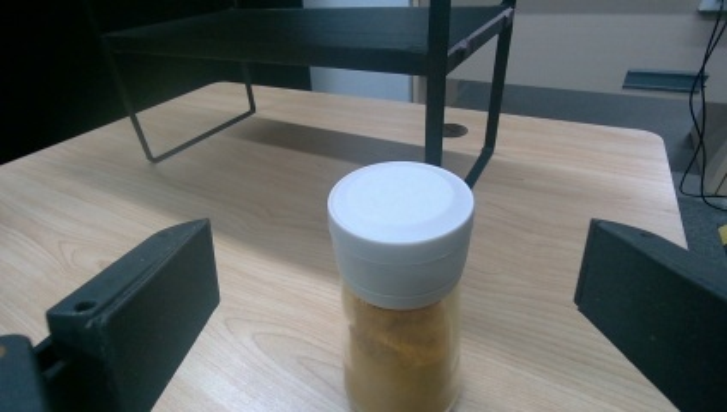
Compute the depth of the surface at <316, 306> in camera coordinates.
[A] 13 inches
[B] 6 inches
[C] 57 inches
[D] 27 inches
Answer: [A] 13 inches
Is the surface at <655, 225> nearer the camera than the spice jar at pixel <400, 284> is?
[A] No
[B] Yes
Answer: [A] No
closest to cam between the surface at <357, 241> and the surface at <194, 390>?
[A] the surface at <194, 390>
[B] the surface at <357, 241>
Answer: [B] the surface at <357, 241>
Estimate depth: the surface at <239, 31>.
[A] 9 inches
[B] 16 inches
Answer: [B] 16 inches
Where along the depth axis is the surface at <516, 136>, counting from the camera?
[A] 13 inches
[B] 38 inches
[C] 22 inches
Answer: [C] 22 inches
